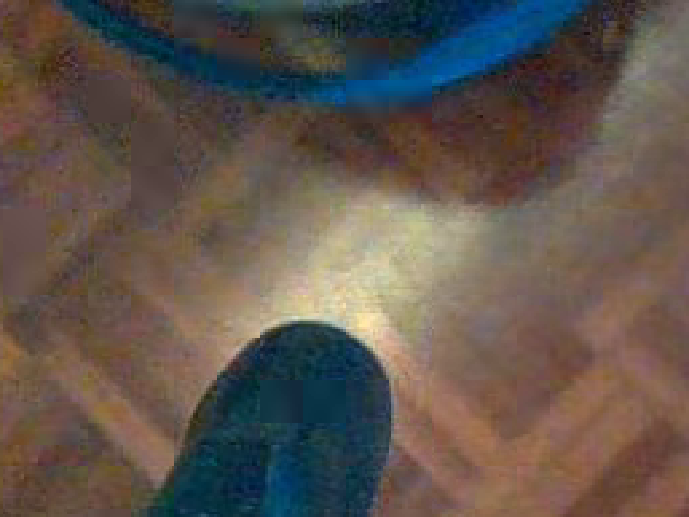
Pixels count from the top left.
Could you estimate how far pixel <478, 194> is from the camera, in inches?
24.8 inches.
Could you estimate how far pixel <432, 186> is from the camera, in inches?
25.0 inches.
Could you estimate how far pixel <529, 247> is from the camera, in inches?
24.4 inches.
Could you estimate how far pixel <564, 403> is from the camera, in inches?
24.1 inches.
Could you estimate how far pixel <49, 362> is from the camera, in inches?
26.8 inches.
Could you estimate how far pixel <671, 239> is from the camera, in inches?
23.6 inches.
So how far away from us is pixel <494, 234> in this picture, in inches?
24.6 inches.
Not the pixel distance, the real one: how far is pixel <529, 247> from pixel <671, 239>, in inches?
3.2 inches.
